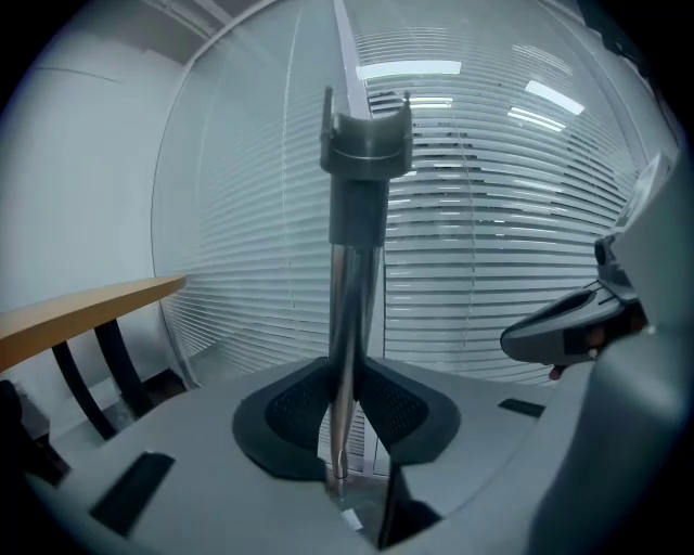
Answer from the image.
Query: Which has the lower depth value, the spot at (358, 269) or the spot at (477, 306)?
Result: Depth-wise, of the spot at (358, 269) and the spot at (477, 306), the nearer is the spot at (358, 269).
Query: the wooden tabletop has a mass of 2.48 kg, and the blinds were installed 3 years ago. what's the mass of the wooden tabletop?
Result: the wooden tabletop has a mass of 2.48 kg.
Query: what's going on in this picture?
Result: a wide fisheye view shows a shiny upright pole with a grey curved top end between two dark gripper pads, with glass panels and blinds behind it and a wooden tabletop off to the left.
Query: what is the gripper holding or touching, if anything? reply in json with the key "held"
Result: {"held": "a shiny metal pole with a grey curved top end"}
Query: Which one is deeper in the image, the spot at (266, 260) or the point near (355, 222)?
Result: Comparing how far the point near (355, 222) and the spot at (266, 260) are from the camera, the farther is the spot at (266, 260).
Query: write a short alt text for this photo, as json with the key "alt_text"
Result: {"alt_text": "fisheye view of an upright metal pole with a grey cradle-shaped top, in front of glass panels with white blinds"}
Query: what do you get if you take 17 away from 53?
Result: 53 minus 17 is 36.
